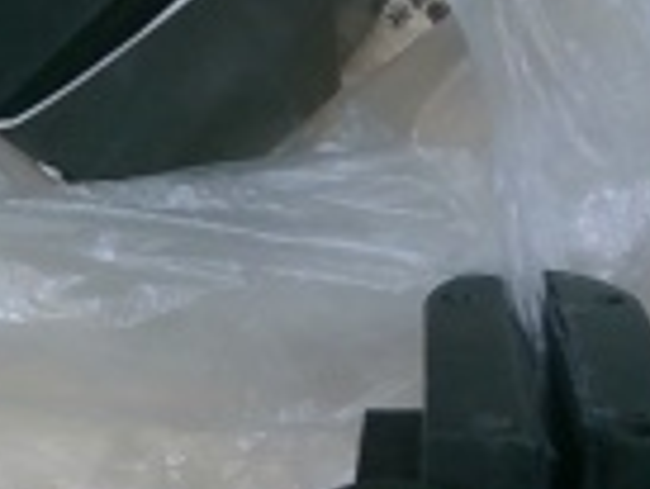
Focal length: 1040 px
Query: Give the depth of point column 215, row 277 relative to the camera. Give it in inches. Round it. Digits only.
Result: 5
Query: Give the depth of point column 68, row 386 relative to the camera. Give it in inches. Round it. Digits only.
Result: 5
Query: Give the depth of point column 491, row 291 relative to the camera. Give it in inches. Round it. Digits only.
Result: 4
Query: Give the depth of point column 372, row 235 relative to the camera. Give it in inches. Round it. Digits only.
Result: 5
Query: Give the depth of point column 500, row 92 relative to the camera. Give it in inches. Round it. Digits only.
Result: 5
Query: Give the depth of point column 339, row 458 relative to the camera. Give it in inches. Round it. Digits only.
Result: 5
